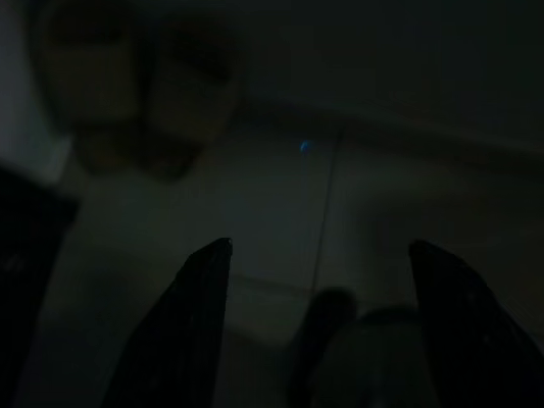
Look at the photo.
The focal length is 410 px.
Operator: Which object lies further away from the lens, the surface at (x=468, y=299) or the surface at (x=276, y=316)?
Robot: the surface at (x=276, y=316)
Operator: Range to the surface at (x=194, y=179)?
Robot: 633 mm
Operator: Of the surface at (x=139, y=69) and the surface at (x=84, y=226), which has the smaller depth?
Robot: the surface at (x=139, y=69)
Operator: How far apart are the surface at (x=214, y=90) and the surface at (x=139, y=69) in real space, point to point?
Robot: 96 mm
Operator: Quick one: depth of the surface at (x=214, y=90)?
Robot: 486 mm
